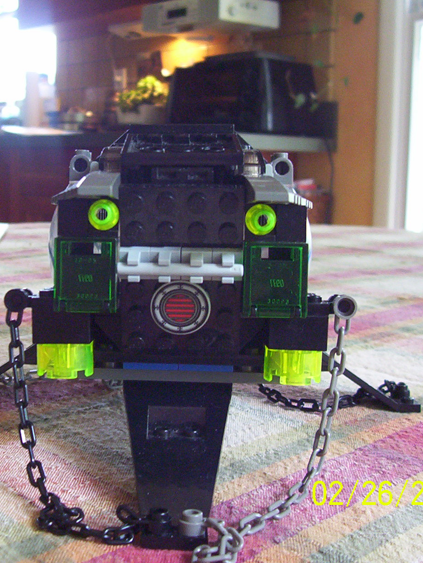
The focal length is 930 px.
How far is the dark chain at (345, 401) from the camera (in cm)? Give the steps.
Endpoints: (268, 399), (409, 393)
Actual size: about 5.3 cm
Size in the image = sqrt((409 - 268)^2 + (399 - 393)^2) = 141 px
Depth = focal length * actual size / size in the image = 930 * 5.3 / 141 = 35.0 cm
